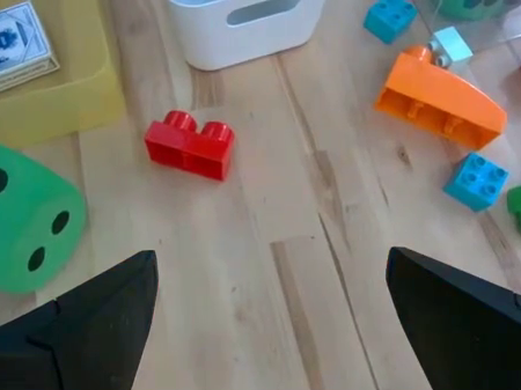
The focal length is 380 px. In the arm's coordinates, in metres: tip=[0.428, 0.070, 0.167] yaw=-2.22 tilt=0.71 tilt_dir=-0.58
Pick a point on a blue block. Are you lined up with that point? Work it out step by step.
Blue block: at (477, 179)
Where the gripper would land, going straight down: (275, 313)
Gap right in the image ≈ 0.154 m
Gap up in the image ≈ 0.094 m
Image right, in the arm's axes = (cos(yaw), sin(yaw)) = (cos(-2.22), sin(-2.22)) = (-0.605, -0.797)
Image up, in the arm's axes = (-sin(yaw), cos(yaw)) = (0.797, -0.605)
Move = gap right × image right + gap up × image up = 0.154 × (-0.605, -0.797) + 0.094 × (0.797, -0.605) = (-0.018, -0.180) m
New position = tip + move = (0.428, 0.070) + (-0.018, -0.180) = (0.410, -0.110) m
Length of the move = √((-0.018)² + (-0.180)²) = 0.181 m
Lined up (within 0.02 m)? 0.181 ≥ 0.02, so no
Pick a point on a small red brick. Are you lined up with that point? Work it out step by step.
Small red brick: at (189, 144)
Where the gripper would land, going straight down: (275, 313)
Gap right in the image ≈ -0.060 m
Gap up in the image ≈ 0.117 m
Image right, in the arm's axes = (cos(yaw), sin(yaw)) = (cos(-2.22), sin(-2.22)) = (-0.605, -0.797)
Image up, in the arm's axes = (-sin(yaw), cos(yaw)) = (0.797, -0.605)
Move = gap right × image right + gap up × image up = -0.060 × (-0.605, -0.797) + 0.117 × (0.797, -0.605) = (0.130, -0.023) m
New position = tip + move = (0.428, 0.070) + (0.130, -0.023) = (0.558, 0.047) m
Length of the move = √(0.130² + (-0.023)²) = 0.132 m
Lined up (within 0.02 m)? 0.132 ≥ 0.02, so no
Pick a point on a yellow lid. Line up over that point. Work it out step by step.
Yellow lid: at (92, 86)
Where the gripper would land, going straight down: (275, 313)
Gap right in the image ≈ -0.126 m
Gap up in the image ≈ 0.149 m
Image right, in the arm's axes = (cos(yaw), sin(yaw)) = (cos(-2.22), sin(-2.22)) = (-0.605, -0.797)
Image up, in the arm's axes = (-sin(yaw), cos(yaw)) = (0.797, -0.605)
Move = gap right × image right + gap up × image up = -0.126 × (-0.605, -0.797) + 0.149 × (0.797, -0.605) = (0.195, 0.010) m
New position = tip + move = (0.428, 0.070) + (0.195, 0.010) = (0.623, 0.080) m
Length of the move = √(0.195² + 0.010²) = 0.195 m
Lined up before moving (within 0.02 m)? 0.195 ≥ 0.02, so no
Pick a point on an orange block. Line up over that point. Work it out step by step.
Orange block: at (441, 97)
Where the gripper would land, going straight down: (275, 313)
Gap right in the image ≈ 0.134 m
Gap up in the image ≈ 0.159 m
Image right, in the arm's axes = (cos(yaw), sin(yaw)) = (cos(-2.22), sin(-2.22)) = (-0.605, -0.797)
Image up, in the arm's axes = (-sin(yaw), cos(yaw)) = (0.797, -0.605)
Move = gap right × image right + gap up × image up = 0.134 × (-0.605, -0.797) + 0.159 × (0.797, -0.605) = (0.046, -0.203) m
New position = tip + move = (0.428, 0.070) + (0.046, -0.203) = (0.474, -0.133) m
Length of the move = √(0.046² + (-0.203)²) = 0.208 m
Lined up before moving (within 0.02 m)? 0.208 ≥ 0.02, so no
